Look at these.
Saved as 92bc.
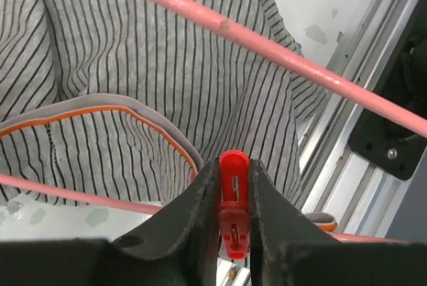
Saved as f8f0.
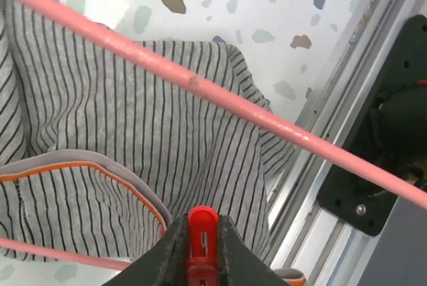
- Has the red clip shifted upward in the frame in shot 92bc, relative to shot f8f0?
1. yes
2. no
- 1
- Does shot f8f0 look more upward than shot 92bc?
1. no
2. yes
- 2
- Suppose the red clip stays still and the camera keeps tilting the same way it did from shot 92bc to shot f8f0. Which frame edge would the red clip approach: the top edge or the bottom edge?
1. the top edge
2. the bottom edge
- 2
